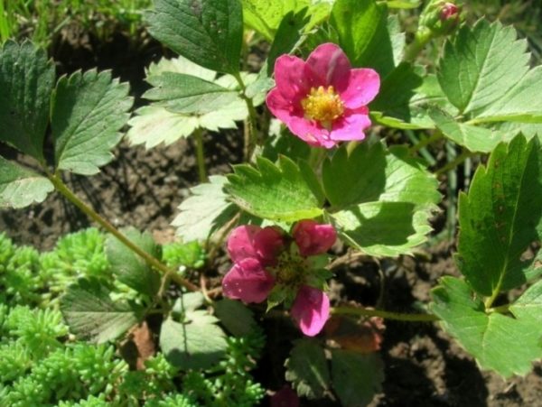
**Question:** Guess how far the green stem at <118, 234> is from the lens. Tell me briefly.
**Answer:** Depth: 36 cm.

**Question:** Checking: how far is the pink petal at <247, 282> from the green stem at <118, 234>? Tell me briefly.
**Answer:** Just about 5 cm.

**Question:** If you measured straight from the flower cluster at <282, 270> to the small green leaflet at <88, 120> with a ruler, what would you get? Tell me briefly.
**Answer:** ~7 cm

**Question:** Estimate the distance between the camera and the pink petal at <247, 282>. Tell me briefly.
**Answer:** Estimated at 33 cm.

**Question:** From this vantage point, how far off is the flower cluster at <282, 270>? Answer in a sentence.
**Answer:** It's roughly 33 cm from the lens.

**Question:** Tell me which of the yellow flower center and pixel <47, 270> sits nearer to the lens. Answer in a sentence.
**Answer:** The nearer one is the yellow flower center.

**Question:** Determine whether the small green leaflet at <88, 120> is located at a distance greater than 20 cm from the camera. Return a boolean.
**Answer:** True

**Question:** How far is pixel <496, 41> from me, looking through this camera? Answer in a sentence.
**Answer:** It's 35 cm away.

